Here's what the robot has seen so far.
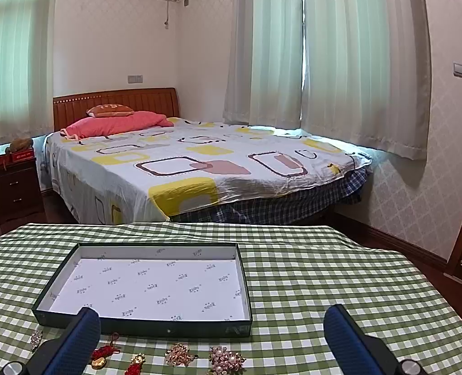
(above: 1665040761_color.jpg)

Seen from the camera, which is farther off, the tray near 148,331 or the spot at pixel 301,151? The spot at pixel 301,151 lies farther out.
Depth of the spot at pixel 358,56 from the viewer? Around 1442 mm.
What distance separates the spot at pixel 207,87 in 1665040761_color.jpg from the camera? Around 2674 mm.
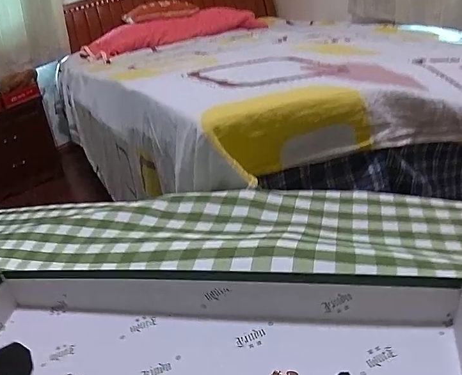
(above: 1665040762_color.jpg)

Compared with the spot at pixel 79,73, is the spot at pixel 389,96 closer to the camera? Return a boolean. true
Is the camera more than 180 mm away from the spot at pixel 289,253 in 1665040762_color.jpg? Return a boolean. true
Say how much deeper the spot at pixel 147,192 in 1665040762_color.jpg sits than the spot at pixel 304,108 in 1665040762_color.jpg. Estimated 217 mm.
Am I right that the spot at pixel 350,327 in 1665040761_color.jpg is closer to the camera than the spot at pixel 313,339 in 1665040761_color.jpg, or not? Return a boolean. true
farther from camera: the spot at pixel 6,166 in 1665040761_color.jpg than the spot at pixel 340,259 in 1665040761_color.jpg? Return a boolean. true
